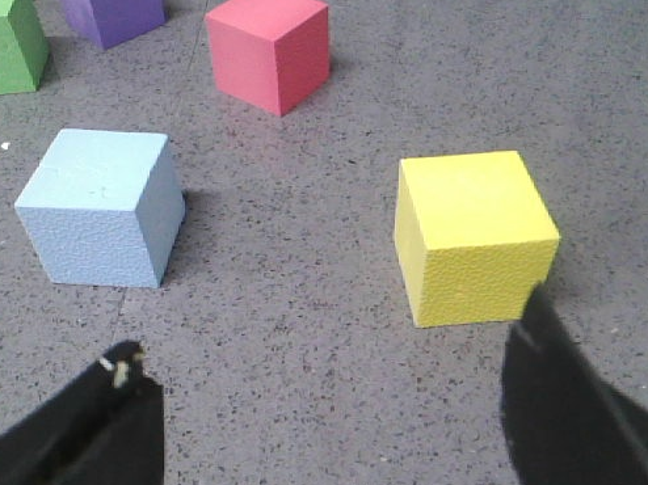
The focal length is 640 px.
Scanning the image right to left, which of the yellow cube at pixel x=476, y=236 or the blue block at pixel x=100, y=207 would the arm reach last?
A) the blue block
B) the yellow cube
A
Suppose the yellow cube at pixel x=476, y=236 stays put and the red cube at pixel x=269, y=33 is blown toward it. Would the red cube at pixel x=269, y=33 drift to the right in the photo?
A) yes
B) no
A
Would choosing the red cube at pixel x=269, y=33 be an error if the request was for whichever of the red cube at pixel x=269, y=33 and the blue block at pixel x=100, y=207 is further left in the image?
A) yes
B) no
A
